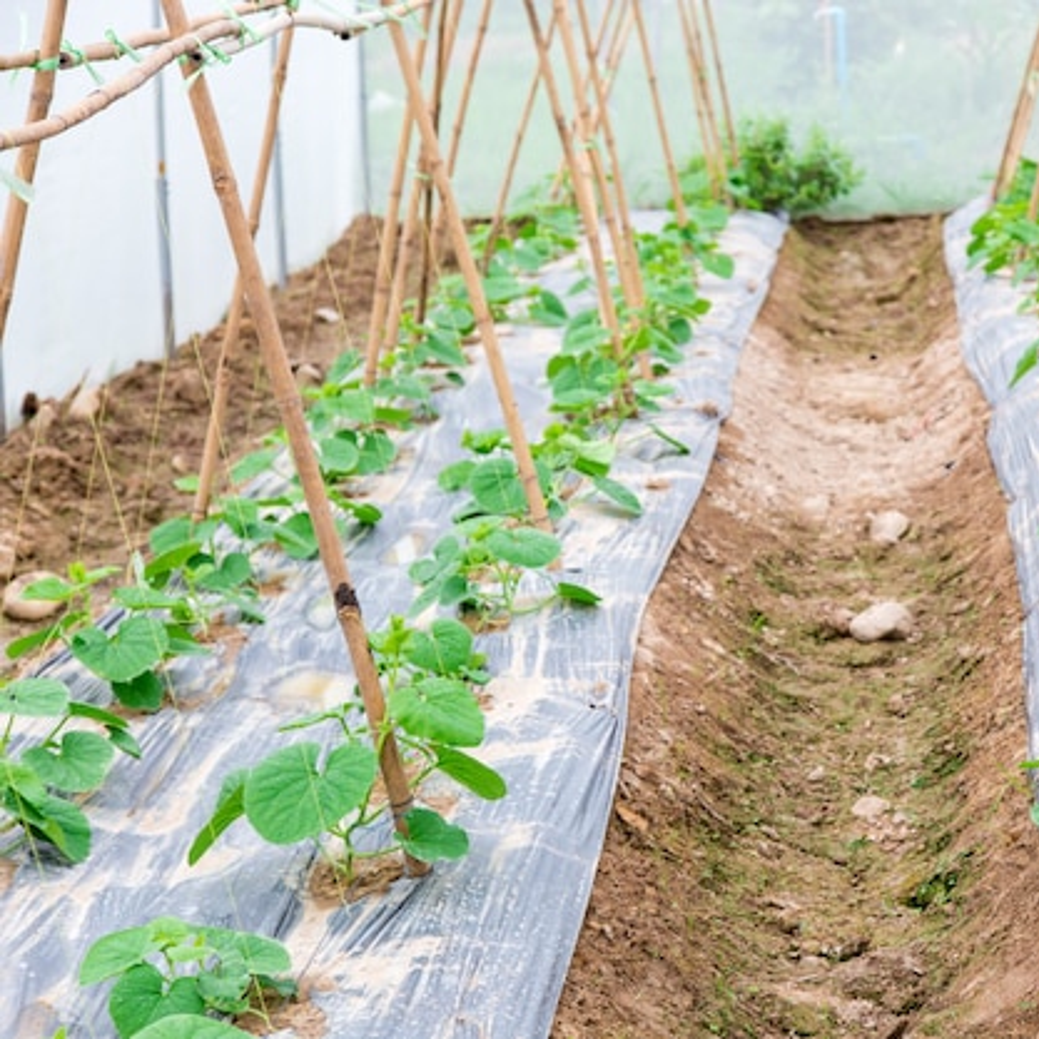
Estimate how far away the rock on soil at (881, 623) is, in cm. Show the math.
Edge pixels: (847, 625), (913, 616)
Actual span ≈ 20.7 cm
Span in the image = √((913 − 847)² + (625 − 616)²) = 67 px
Focal length ≈ 1780 px
Distance = focal length × actual span / span in the image = 1780 × 20.7 / 67 = 549.9 cm
